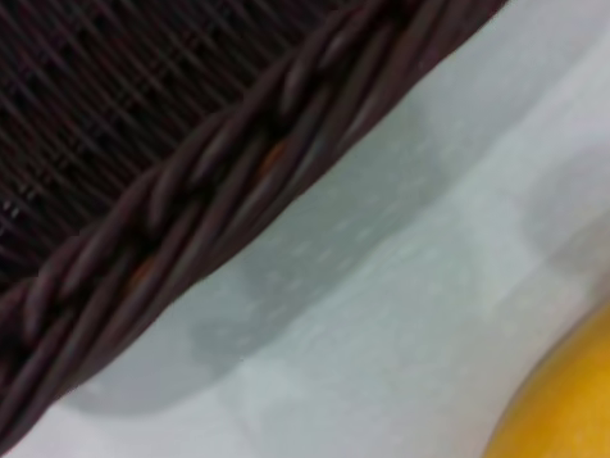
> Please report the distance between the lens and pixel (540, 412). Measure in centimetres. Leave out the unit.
19.5
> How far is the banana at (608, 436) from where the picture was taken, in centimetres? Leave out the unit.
18.5
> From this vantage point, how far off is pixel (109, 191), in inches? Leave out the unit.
9.5
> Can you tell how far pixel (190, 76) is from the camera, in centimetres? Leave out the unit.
24.3
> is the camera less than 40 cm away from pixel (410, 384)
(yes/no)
Yes.
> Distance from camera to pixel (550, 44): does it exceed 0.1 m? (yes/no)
Yes.
